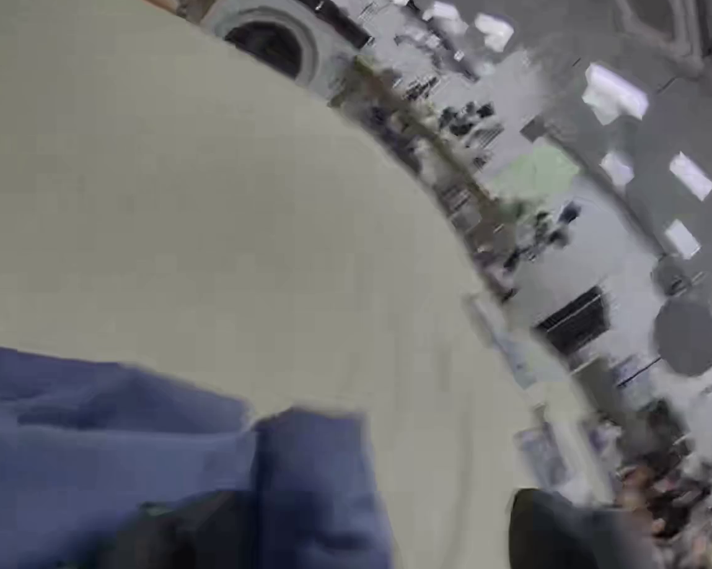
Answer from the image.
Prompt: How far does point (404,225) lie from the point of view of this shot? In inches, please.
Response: Looks like 27.3 in.

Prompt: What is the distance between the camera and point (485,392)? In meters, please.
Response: 0.469 m or so.

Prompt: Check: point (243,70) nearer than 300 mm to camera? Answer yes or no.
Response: No.

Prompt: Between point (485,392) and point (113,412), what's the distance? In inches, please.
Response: approx 18.2 in

